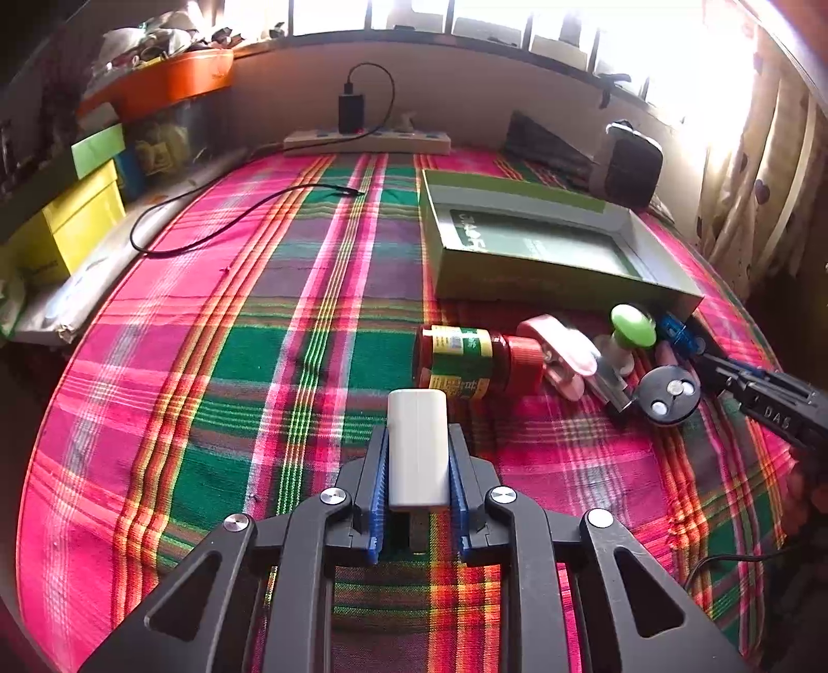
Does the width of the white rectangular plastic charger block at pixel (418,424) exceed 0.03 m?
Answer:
no
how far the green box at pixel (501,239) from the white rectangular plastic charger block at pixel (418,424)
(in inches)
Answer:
approx. 7.9 in
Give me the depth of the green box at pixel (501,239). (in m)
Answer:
approx. 0.249 m
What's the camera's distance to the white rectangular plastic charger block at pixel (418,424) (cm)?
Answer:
approx. 10.3 cm
